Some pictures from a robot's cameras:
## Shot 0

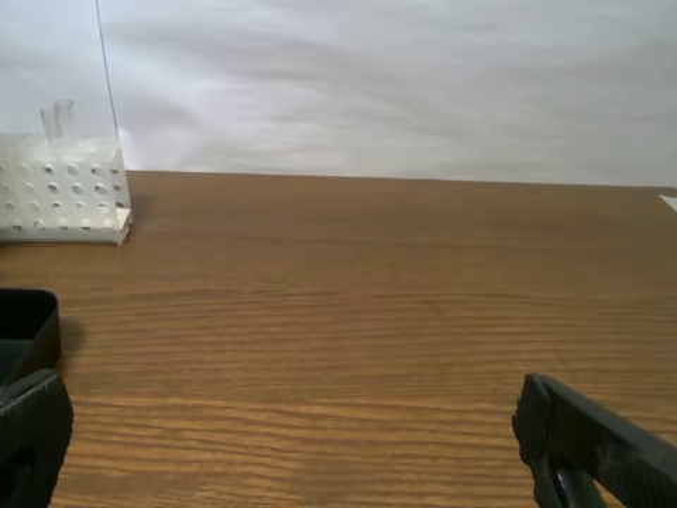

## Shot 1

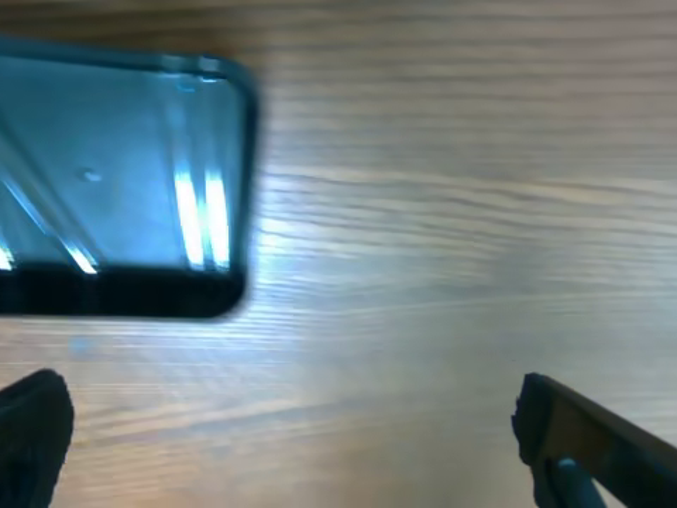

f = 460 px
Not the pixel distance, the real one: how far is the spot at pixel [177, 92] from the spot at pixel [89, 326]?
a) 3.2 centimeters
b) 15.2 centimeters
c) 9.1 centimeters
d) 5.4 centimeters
b
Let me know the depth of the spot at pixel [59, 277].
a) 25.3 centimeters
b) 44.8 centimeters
a
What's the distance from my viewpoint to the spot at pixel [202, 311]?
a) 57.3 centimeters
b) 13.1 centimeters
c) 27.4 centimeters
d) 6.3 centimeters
c
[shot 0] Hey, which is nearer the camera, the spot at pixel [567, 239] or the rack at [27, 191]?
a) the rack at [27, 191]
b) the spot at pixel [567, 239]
a
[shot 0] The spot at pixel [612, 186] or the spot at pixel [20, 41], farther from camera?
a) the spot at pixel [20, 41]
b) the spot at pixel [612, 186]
b
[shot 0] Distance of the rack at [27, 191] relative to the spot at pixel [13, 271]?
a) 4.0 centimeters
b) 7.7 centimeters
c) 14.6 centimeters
b
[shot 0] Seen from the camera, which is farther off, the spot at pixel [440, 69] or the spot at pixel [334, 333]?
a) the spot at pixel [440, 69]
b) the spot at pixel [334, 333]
a
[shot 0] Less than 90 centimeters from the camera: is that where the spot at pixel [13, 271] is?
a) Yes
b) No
a
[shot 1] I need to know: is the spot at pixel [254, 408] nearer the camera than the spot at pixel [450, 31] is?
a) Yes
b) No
b
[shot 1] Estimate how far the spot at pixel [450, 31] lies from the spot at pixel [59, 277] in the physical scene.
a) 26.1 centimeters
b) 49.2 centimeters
a
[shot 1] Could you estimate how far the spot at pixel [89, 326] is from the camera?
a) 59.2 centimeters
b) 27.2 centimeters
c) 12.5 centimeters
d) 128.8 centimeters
b
